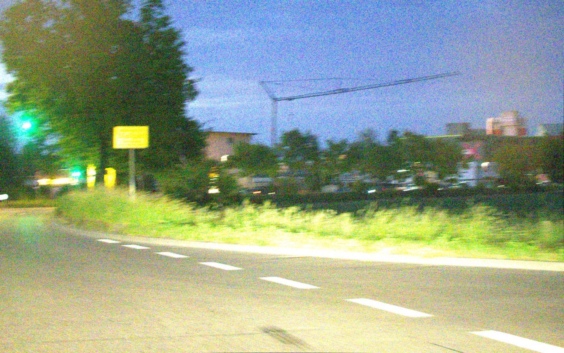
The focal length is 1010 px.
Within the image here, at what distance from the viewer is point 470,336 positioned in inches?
353

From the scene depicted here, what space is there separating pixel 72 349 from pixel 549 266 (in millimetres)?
8029

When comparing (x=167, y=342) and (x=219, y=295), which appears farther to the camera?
(x=219, y=295)

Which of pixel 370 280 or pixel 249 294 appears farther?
pixel 370 280

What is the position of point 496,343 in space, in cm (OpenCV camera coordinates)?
(183, 143, 851)

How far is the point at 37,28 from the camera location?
40.3m

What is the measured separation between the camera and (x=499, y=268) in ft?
49.4

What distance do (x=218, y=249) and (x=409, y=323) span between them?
1108 centimetres

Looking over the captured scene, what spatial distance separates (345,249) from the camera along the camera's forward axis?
17686 mm

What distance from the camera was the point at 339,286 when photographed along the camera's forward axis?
1326cm

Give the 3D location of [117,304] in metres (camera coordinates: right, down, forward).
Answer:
(-1.88, 1.51, 11.63)

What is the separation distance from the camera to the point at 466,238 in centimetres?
1833

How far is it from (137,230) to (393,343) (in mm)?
17026

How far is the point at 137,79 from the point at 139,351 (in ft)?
108

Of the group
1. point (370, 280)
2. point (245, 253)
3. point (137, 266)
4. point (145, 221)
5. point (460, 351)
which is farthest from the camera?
point (145, 221)

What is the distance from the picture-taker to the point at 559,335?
8.92m

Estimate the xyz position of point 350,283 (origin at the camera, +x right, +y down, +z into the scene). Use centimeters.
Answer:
(94, 147, 1351)

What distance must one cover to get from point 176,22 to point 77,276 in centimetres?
3138

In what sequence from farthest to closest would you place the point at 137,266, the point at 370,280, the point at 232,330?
1. the point at 137,266
2. the point at 370,280
3. the point at 232,330

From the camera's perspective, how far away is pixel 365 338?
29.5ft

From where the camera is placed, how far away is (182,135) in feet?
147

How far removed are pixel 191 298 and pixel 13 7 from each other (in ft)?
100

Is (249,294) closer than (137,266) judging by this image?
Yes
